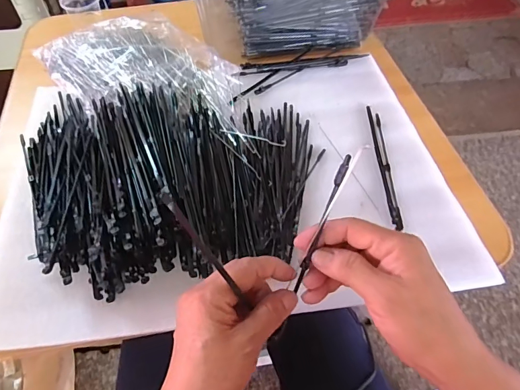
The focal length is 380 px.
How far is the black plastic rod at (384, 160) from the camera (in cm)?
46.1
